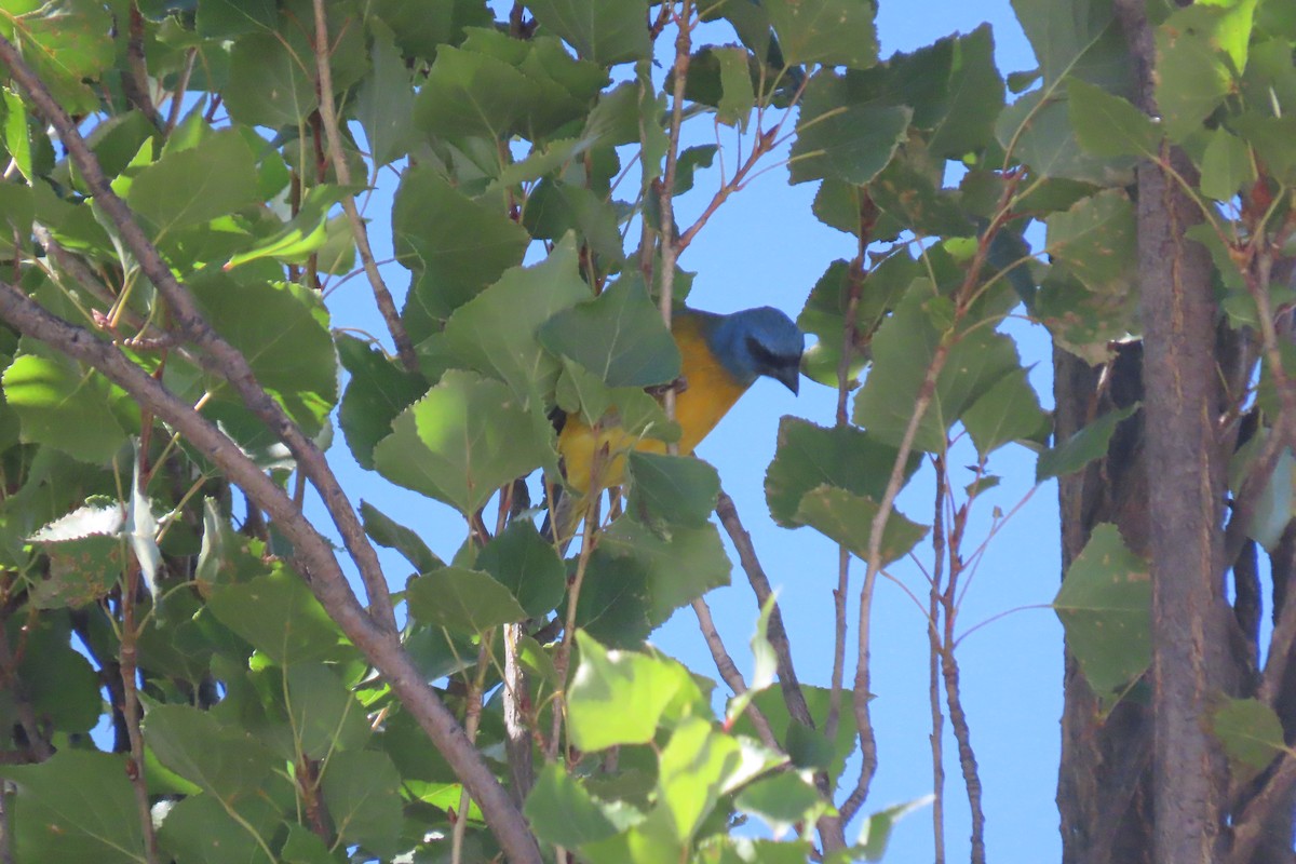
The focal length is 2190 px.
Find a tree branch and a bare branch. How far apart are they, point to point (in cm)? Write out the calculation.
Tree branch: at (731, 671), depth: about 85.6 cm
Bare branch: at (780, 653), depth: about 88.6 cm
Offset in the image plane: about 2.1 cm
Depth offset = 88.6 - 85.6 = 3.0 cm
Total distance = sqrt(offset in the image plane^2 + depth offset^2) = sqrt(2.1^2 + 3.0^2) = 3.7 cm
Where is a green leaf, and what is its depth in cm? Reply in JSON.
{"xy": [504, 89], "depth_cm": 83.8}
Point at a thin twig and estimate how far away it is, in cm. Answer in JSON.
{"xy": [887, 512], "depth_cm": 80.7}
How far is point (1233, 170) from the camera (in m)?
0.810
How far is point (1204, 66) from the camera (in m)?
0.816
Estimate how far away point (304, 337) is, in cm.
81.1
